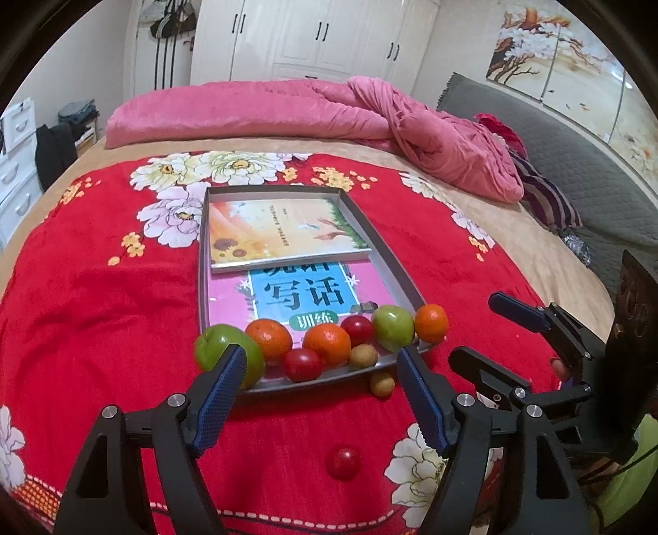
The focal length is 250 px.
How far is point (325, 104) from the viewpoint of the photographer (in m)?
0.67

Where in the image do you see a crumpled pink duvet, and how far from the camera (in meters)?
(432,135), 0.572 meters

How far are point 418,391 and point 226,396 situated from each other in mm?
75

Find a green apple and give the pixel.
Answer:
(217, 350)

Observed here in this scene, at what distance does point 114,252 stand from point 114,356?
5.44 inches

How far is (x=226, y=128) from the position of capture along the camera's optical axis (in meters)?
0.56

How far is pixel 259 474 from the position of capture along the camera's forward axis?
0.478 ft

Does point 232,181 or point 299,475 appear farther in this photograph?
point 232,181

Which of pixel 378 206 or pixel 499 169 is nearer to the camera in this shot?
pixel 378 206

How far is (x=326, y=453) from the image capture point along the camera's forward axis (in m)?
0.17

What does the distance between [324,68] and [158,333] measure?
2.78 m

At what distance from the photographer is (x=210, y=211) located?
32.2 cm

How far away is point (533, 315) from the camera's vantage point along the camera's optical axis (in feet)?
0.49

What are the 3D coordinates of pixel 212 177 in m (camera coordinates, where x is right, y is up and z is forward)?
(-0.198, 0.186, 0.394)

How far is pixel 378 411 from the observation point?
203mm

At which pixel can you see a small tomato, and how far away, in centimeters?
(345, 464), 15.6 centimeters

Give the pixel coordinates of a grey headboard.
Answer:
(575,172)

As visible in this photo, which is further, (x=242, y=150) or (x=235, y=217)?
(x=242, y=150)

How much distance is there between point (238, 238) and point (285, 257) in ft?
0.22

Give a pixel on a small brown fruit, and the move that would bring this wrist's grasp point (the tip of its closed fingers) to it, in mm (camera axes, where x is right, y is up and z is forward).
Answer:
[363, 355], offset (34, -29, 81)

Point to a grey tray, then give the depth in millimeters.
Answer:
(396, 263), 305 millimeters

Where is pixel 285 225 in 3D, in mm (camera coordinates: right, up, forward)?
(-52, 76, 337)

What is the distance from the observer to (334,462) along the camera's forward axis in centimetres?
15.8
